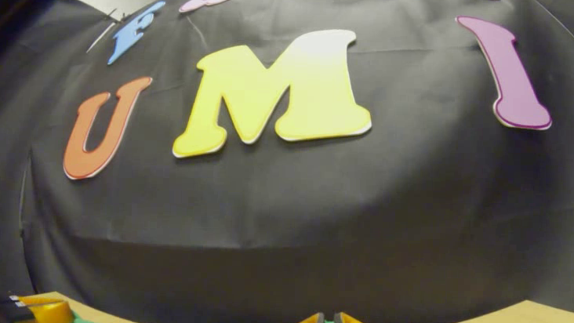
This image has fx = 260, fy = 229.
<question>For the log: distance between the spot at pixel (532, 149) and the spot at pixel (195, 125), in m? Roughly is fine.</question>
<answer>~0.59 m</answer>
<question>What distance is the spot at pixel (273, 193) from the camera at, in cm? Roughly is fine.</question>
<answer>~35 cm</answer>
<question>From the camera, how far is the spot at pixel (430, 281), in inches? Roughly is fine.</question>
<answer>~11 in</answer>
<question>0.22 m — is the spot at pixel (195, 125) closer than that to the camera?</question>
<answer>No</answer>
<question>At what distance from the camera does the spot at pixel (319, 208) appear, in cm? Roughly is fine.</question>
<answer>~33 cm</answer>
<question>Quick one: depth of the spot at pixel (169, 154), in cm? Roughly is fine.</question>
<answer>~42 cm</answer>
